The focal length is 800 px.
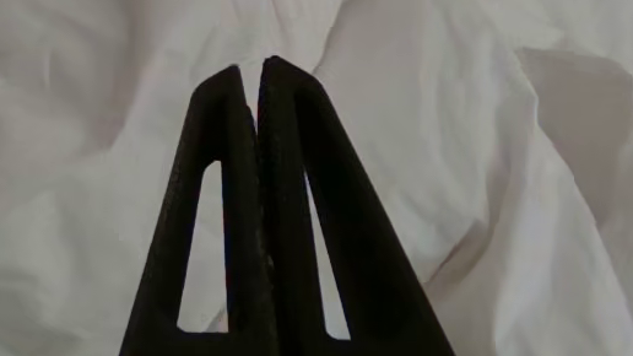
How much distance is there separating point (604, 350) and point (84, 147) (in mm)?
293

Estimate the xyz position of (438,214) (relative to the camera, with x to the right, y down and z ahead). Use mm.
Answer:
(61, 18, 434)

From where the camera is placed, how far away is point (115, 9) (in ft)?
0.966

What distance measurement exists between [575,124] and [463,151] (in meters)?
0.171

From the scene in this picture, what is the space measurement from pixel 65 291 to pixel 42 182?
0.055 metres

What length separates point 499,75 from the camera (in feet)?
1.473

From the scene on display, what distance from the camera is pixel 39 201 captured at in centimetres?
29.7

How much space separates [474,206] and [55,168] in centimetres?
22.8

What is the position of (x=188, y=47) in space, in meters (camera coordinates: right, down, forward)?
(-0.050, -0.051, 0.307)

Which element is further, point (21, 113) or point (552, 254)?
point (552, 254)

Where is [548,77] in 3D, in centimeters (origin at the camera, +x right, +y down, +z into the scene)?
(16.5, -7.4, 61.2)

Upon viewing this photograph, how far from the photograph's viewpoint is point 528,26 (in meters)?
0.698

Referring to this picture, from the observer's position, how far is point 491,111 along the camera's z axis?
0.443 m

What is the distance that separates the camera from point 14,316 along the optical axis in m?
0.321

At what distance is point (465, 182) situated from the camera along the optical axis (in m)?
0.436

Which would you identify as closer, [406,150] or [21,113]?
[21,113]

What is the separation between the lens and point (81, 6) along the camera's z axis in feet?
0.969

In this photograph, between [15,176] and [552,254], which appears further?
[552,254]

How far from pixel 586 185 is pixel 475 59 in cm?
16.5

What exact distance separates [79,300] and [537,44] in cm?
49.2

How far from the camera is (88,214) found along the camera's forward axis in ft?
1.023
